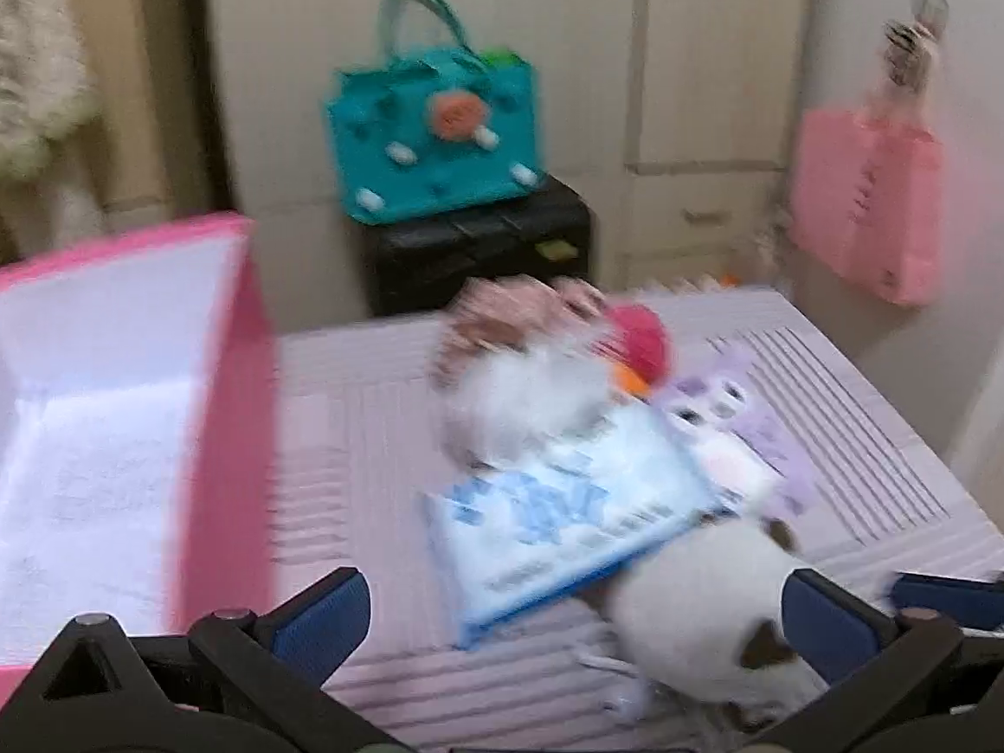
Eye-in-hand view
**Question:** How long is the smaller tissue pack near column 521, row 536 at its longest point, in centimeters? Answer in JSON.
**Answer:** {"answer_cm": 11.7}

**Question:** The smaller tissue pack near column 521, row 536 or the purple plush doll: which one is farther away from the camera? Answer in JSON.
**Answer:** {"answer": "purple plush doll"}

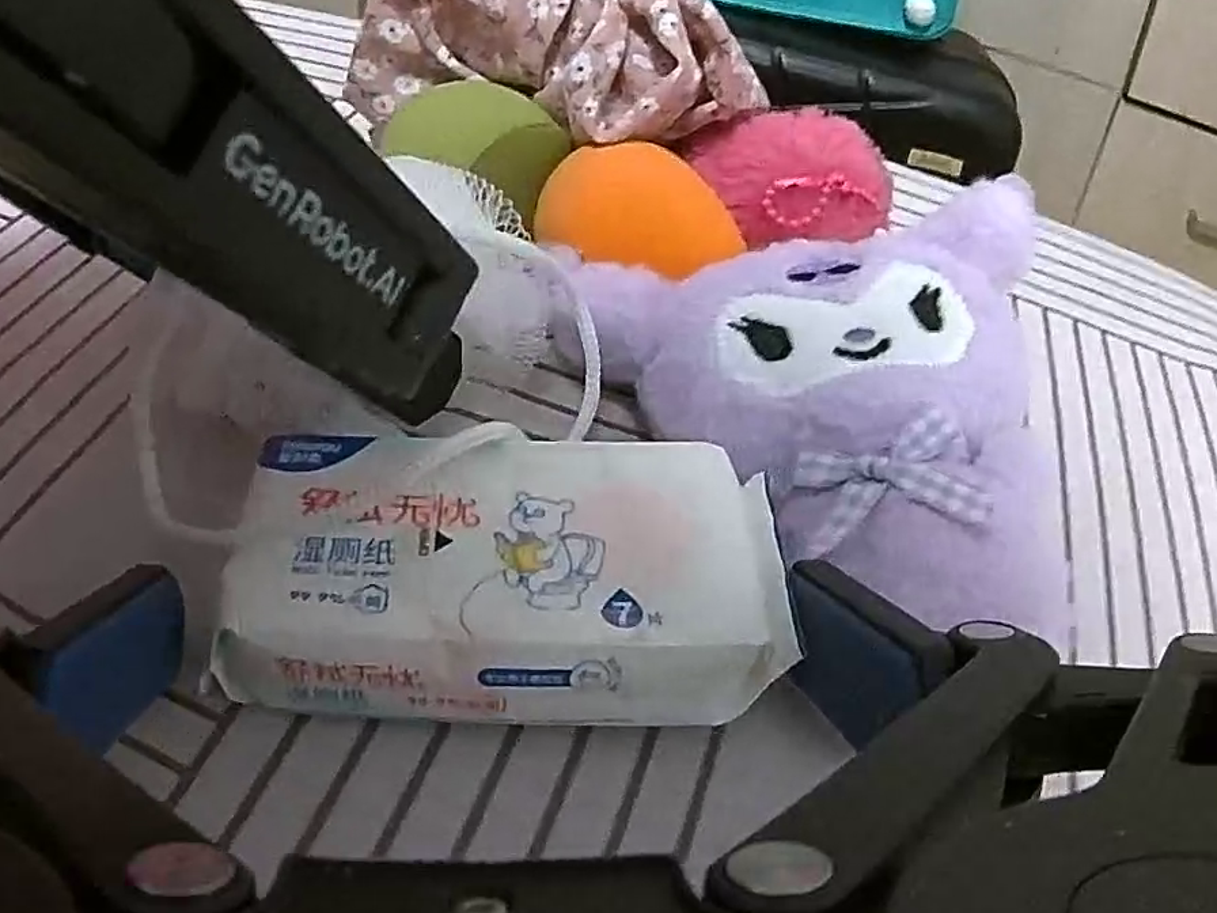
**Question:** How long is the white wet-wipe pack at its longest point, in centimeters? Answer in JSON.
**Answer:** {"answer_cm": 7.8}

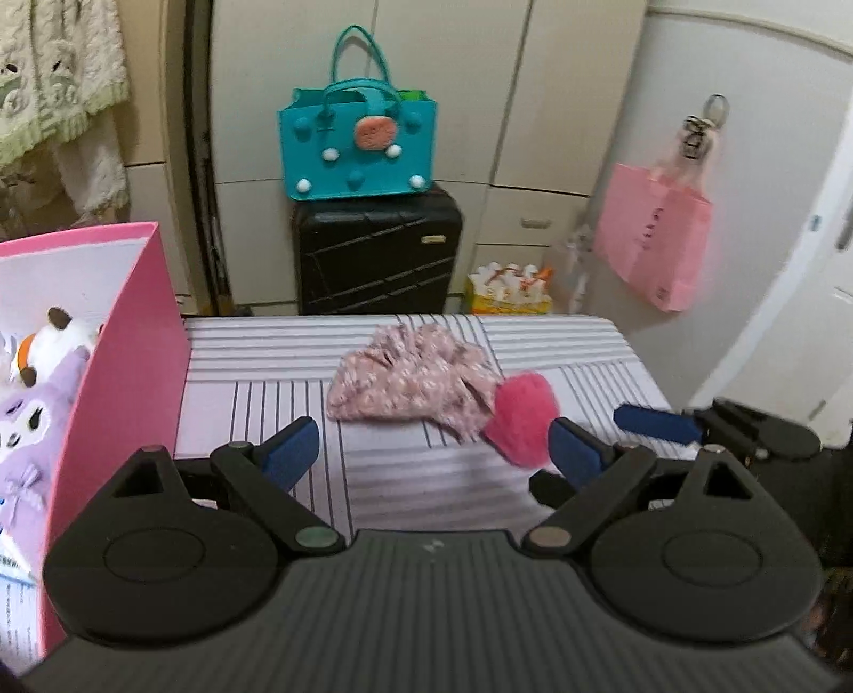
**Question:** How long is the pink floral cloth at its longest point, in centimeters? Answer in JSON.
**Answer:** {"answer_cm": 9.0}

